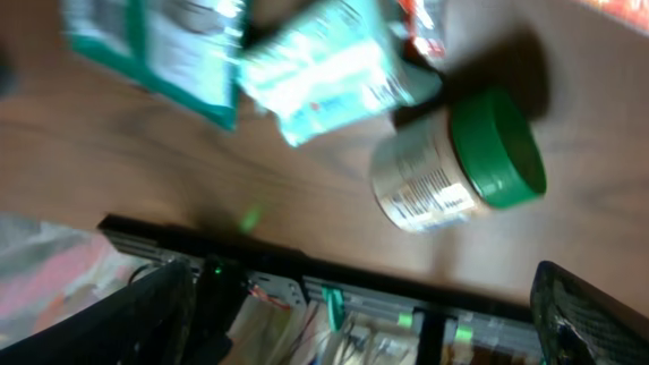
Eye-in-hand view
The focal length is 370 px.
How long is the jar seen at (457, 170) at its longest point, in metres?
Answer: 0.095 metres
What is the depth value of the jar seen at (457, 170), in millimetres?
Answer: 189 millimetres
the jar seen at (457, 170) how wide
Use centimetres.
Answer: 6.0 centimetres
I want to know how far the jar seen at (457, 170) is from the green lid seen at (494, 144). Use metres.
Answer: 0.023 metres
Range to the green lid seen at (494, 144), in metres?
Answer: 0.179 metres
